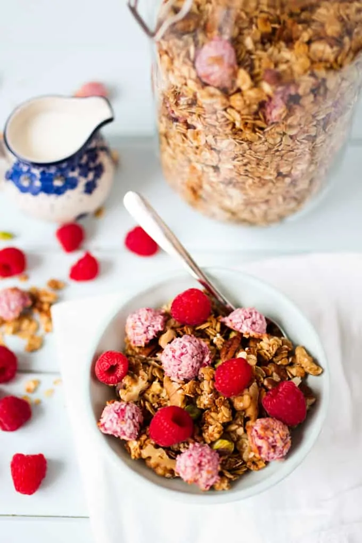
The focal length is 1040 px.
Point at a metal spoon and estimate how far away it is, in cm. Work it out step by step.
Position in the image: (177, 249)
Opposite edges: (124, 196), (278, 335)
Span in the image = sqrt((278 - 124)^2 + (335 - 196)^2) = 207 px
Physical span ≈ 12.1 cm
Distance = focal length * physical span / span in the image = 1040 * 12.1 / 207 = 60.8 cm
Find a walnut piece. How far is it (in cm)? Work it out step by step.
Position in the image: (158, 461)
Opposite edges: (144, 448), (174, 476)
Span in the image = sqrt((174 - 144)^2 + (476 - 448)^2) = 41 px
Physical span ≈ 2.2 cm
Distance = focal length * physical span / span in the image = 1040 * 2.2 / 41 = 55.8 cm
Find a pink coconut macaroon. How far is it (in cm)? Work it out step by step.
Position in the image: (217, 63)
Opposite edges: (214, 38), (220, 88)
Span in the image = sqrt((220 - 214)^2 + (88 - 38)^2) = 50 px
Physical span ≈ 2.7 cm
Distance = focal length * physical span / span in the image = 1040 * 2.7 / 50 = 56.2 cm
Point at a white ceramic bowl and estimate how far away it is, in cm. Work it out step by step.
Position in the image: (239, 296)
Opposite edges: (87, 407), (323, 355)
Span in the image = sqrt((323 - 87)^2 + (407 - 355)^2) = 242 px
Physical span ≈ 13.6 cm
Distance = focal length * physical span / span in the image = 1040 * 13.6 / 242 = 58.4 cm
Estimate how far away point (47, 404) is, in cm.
66.1
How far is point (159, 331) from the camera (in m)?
0.591
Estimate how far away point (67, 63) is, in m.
0.784
